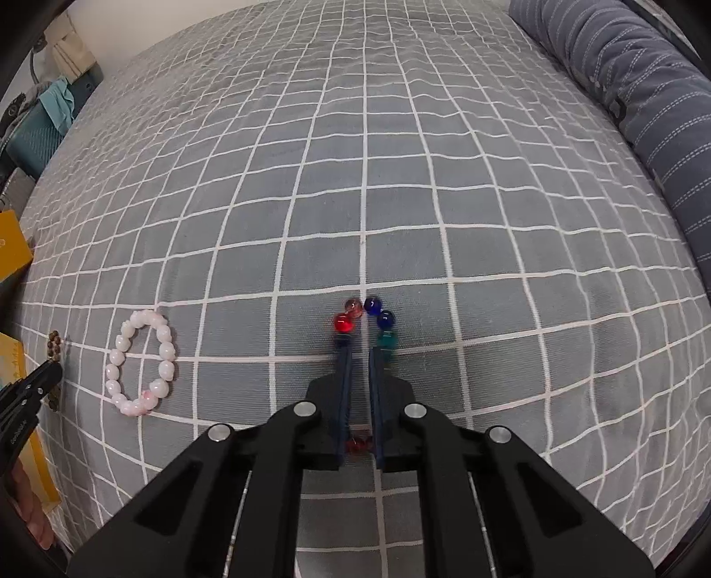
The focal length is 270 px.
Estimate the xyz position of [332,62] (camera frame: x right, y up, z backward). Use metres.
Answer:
(-0.043, 0.320, -0.287)

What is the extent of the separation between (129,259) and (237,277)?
123 millimetres

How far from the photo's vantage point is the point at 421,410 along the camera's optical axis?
70mm

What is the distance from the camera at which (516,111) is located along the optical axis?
0.231 metres

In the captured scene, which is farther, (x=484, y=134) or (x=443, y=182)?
(x=484, y=134)

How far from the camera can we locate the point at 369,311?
142mm

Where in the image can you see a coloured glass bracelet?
(365, 321)

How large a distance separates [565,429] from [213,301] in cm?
22.6

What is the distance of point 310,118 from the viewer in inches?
8.86

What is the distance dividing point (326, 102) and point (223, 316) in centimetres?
23.7

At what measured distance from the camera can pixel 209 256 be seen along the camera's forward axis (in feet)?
0.536

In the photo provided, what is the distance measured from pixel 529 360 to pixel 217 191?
248mm

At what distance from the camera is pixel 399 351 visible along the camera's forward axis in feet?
0.445

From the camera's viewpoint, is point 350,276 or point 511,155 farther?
point 511,155

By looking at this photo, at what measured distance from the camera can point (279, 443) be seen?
0.186 feet

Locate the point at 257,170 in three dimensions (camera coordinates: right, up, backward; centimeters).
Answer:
(-8.6, 9.7, -19.6)

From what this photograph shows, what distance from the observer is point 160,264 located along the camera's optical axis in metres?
0.164

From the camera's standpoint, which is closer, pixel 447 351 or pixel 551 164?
pixel 447 351
